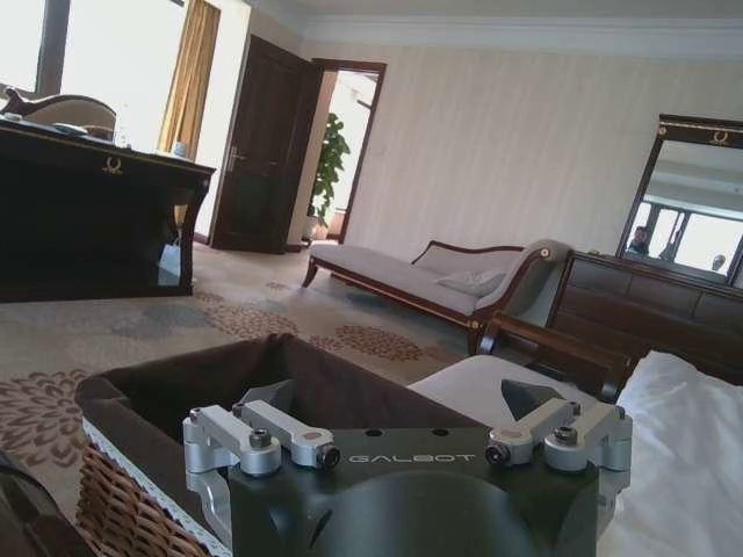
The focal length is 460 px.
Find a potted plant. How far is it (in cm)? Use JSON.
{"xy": [329, 163], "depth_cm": 506.1}
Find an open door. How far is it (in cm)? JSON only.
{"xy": [261, 145], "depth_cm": 427.7}
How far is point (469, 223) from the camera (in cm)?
377.3
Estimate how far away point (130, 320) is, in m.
2.221
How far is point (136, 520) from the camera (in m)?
0.404
